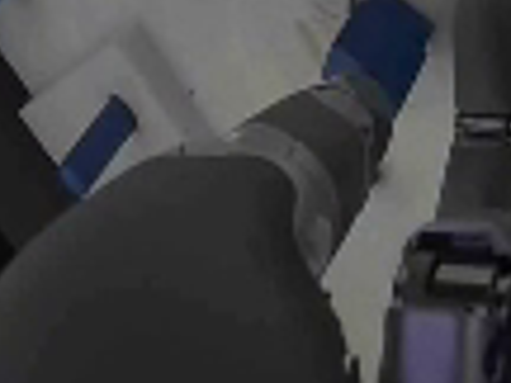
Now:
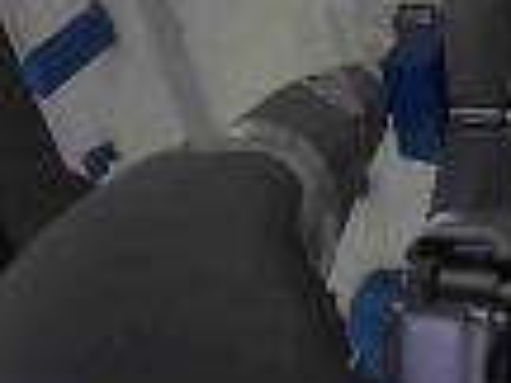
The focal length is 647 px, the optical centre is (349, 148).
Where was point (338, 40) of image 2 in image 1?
[311, 46]
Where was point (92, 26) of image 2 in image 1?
[113, 118]
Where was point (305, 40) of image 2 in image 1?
[287, 58]
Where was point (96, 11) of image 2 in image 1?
[115, 104]
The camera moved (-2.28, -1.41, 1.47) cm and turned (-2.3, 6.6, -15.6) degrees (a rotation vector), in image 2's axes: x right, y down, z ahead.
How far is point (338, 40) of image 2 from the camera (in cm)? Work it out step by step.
Same point in image 1: (311, 46)
Lens distortion: too large to triangulate
Estimated depth ≈ 18.3 cm
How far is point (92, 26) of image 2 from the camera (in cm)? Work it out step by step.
Same point in image 1: (113, 118)
Lens distortion: too large to triangulate
Estimated depth ≈ 24.1 cm
